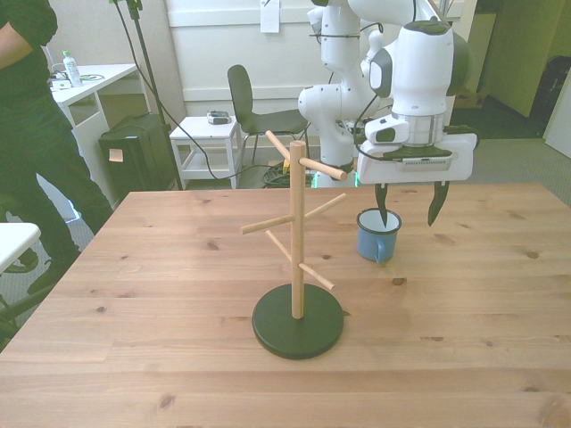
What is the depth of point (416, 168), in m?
0.62
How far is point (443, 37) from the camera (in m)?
0.51
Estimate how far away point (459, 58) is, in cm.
59.8
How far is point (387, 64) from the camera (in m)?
0.58
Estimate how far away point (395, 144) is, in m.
0.59
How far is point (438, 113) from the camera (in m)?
0.56
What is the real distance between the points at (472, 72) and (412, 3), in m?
0.19
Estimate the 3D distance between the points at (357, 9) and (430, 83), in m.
0.31
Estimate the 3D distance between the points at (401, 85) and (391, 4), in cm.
25.8
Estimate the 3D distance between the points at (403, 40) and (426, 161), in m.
0.20
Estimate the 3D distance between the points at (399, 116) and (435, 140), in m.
0.07
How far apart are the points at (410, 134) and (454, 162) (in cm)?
10.6
